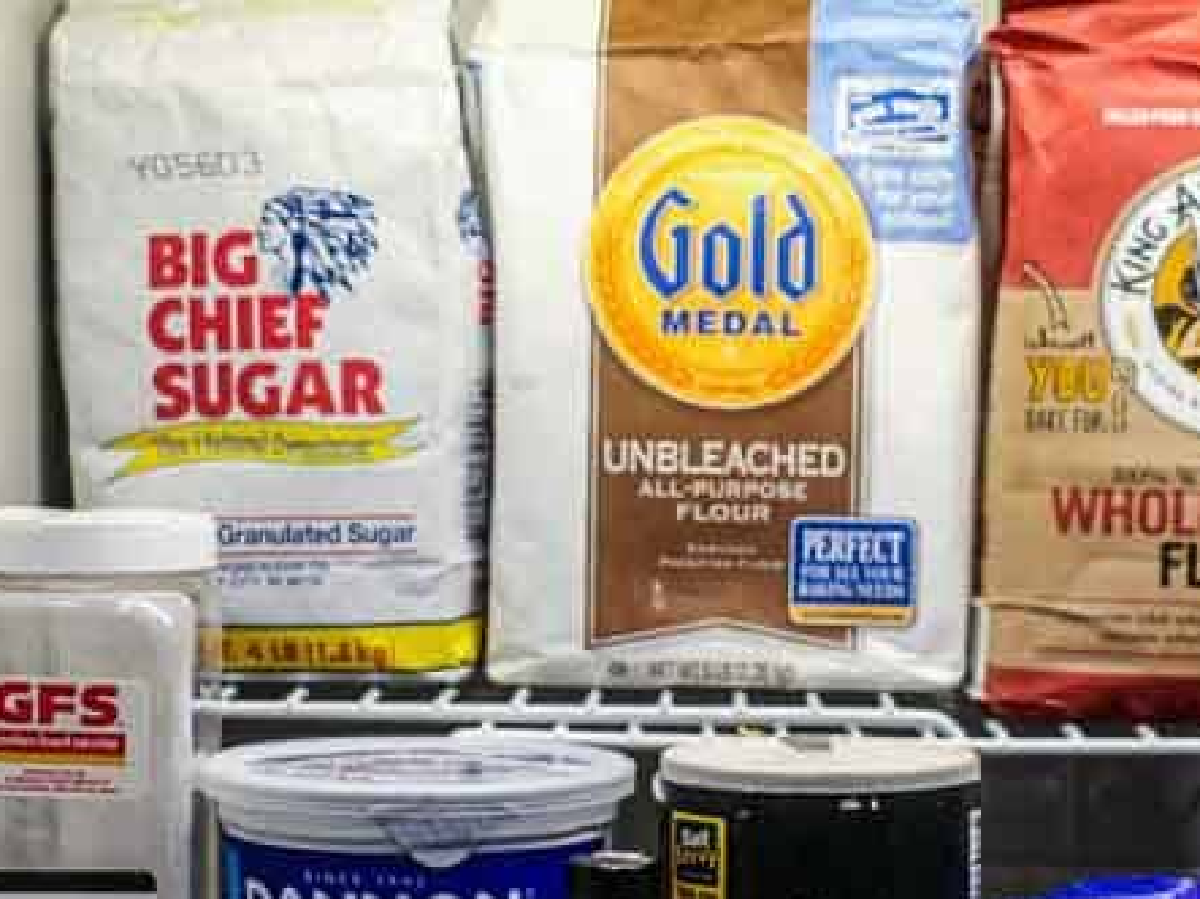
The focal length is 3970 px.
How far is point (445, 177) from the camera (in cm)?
117.2
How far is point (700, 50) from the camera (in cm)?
118.2
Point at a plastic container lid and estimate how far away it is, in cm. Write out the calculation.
Location: (415, 792)
Edge pixels: (204, 792), (632, 792)
Size in pixels = 632 - 204 = 428 px
Physical size ≈ 11.4 cm
Depth = focal length · physical size / size in pixels = 3970 · 11.4 / 428 = 105.7 cm
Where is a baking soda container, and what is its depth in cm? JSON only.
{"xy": [79, 894], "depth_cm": 107.5}
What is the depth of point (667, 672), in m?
1.180
